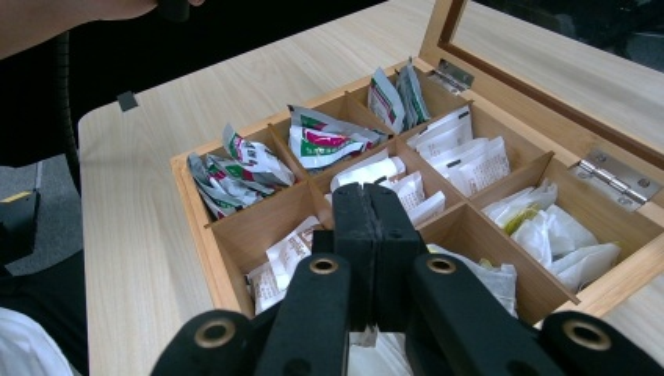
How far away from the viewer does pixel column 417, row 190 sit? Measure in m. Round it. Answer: 0.23 m
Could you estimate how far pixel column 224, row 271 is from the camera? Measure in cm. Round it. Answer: 19 cm
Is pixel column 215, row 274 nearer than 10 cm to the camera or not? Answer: nope
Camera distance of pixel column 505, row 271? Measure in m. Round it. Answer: 0.18 m
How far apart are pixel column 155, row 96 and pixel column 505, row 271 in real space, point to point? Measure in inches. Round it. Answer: 18 in
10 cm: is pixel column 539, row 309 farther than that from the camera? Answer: yep
